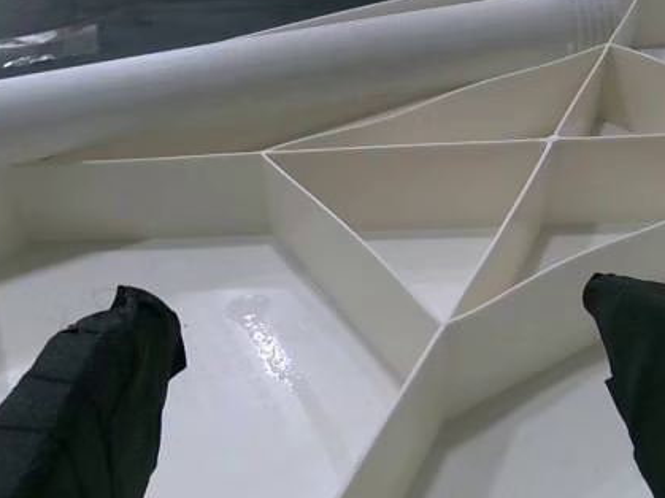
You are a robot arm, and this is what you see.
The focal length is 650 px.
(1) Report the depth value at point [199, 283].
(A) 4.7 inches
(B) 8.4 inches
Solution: (B) 8.4 inches
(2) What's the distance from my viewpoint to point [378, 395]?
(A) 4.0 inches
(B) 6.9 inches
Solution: (B) 6.9 inches
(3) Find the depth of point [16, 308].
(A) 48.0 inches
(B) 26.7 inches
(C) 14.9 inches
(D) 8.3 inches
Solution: (D) 8.3 inches
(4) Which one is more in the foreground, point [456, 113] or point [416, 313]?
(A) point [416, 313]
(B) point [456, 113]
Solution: (A) point [416, 313]
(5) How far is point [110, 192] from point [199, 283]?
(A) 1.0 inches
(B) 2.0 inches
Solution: (B) 2.0 inches
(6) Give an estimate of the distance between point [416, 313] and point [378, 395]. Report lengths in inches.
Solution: 1.2 inches
